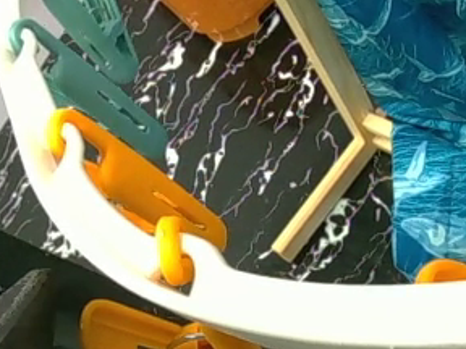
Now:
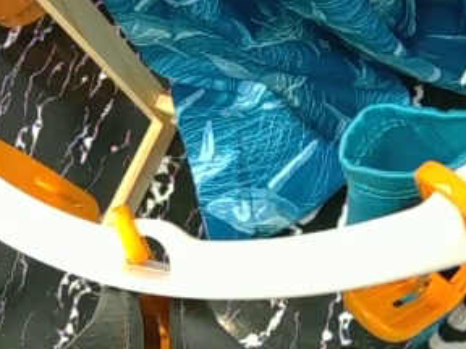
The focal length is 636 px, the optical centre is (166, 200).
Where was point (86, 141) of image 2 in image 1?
[266, 173]
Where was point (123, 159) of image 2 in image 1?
[301, 195]
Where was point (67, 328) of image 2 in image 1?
hidden
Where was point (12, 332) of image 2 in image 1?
hidden
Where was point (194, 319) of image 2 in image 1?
on the gripper
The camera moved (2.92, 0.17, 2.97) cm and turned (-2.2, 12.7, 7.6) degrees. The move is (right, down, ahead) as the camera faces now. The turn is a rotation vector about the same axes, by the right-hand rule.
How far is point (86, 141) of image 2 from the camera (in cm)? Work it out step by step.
Match in image 1: (266, 173)
Lens distortion: small
Corrected for the turn = (266, 173) rotated by (2.2, -12.7, -7.6) degrees = (119, 145)
Disparity in x = 119 − 86 = 33 px
Pixels from centre = 119 − 166 = -47 px
Depth = (focal length × move right − pixels from centre × move ahead) / disparity = (636 × 2.92 − (-47) × 2.97) / 33 = (1857.12 − (-139.59)) / 33 = 1996.71 / 33 = 60.5 cm
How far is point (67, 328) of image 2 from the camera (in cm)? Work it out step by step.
Match in image 1: hidden, so can't triangulate
Depth ≈ 54.9 cm
